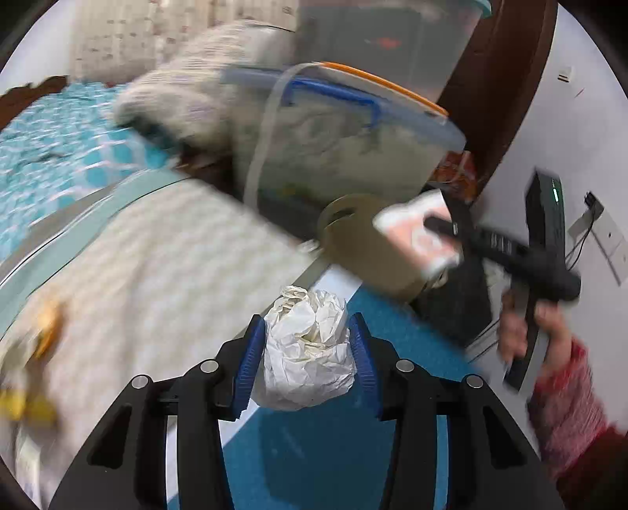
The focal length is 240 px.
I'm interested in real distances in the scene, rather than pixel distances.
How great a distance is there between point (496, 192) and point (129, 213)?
4.169 ft

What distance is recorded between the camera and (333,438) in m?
0.168

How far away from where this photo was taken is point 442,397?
0.061 meters

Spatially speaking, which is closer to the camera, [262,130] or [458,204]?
[262,130]

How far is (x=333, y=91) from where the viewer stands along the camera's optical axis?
0.938 feet

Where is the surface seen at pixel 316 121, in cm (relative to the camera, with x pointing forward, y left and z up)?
(35.7, -1.5, 24.2)

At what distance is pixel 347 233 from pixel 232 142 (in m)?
0.322

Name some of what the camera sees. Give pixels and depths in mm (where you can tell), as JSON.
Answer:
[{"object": "grey pillow", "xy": [188, 102], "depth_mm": 368}, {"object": "clear box", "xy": [345, 149]}, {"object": "cup", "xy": [418, 235], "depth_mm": 234}, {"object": "beige bin", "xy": [365, 251]}, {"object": "bed", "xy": [157, 251], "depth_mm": 260}]

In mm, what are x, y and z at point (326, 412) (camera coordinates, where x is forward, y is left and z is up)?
(184, -16, -131)

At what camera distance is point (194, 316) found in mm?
221

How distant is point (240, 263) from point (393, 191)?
0.322 m

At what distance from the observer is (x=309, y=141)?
0.393 meters

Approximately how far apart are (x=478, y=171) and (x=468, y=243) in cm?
105.7

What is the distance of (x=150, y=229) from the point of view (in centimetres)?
27.6

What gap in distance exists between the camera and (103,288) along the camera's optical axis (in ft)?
0.695

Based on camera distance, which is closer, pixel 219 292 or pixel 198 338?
pixel 198 338

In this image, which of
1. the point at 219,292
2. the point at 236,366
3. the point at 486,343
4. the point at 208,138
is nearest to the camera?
the point at 236,366

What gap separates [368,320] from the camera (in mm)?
248
